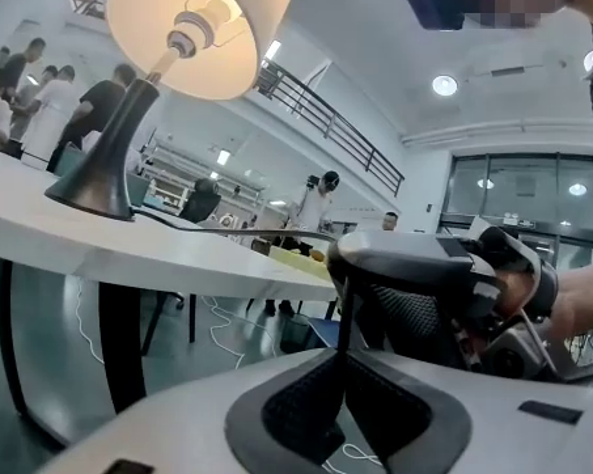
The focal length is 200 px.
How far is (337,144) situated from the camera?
3714mm

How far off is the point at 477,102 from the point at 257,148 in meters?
4.768

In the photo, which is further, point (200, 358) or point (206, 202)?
point (206, 202)

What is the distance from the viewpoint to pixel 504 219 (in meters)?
2.528

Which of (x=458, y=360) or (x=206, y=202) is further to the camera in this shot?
(x=206, y=202)

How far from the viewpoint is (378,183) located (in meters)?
4.303

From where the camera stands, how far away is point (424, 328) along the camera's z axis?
9.8 cm

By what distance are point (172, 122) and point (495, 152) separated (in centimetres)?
680.0

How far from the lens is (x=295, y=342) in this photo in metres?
1.415

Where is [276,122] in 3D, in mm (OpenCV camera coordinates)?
(-366, -1841, 3036)

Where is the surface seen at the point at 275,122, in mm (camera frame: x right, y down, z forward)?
(-386, -1835, 3027)

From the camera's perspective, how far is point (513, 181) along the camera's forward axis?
255.3 centimetres

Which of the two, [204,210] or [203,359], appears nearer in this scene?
[203,359]

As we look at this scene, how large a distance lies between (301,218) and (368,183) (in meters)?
2.527

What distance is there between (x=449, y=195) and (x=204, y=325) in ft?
17.012

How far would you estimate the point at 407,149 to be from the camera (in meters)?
4.888

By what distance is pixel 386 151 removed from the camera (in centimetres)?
449.3

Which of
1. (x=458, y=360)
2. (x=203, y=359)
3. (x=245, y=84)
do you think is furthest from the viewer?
(x=203, y=359)

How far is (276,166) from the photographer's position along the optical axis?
13.739 ft

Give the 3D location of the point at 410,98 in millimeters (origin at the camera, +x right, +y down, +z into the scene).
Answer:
(2557, -3436, 3770)

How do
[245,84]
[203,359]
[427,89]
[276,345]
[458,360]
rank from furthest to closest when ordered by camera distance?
1. [427,89]
2. [276,345]
3. [203,359]
4. [245,84]
5. [458,360]

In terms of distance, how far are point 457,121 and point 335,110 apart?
9.925 feet

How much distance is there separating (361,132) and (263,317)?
4249 mm
